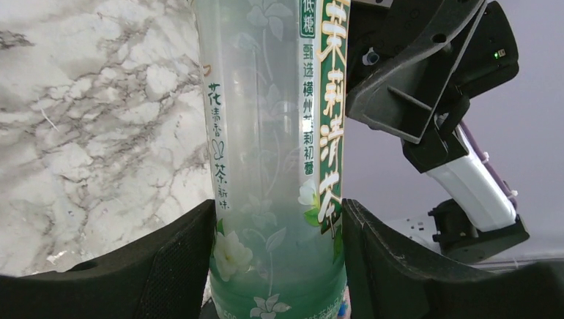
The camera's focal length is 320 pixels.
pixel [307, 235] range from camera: 11.3 cm
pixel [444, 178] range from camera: 38.6 cm
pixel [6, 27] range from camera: 30.5 cm
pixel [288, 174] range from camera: 10.7 cm
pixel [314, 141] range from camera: 10.8 cm
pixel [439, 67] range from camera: 20.3 cm
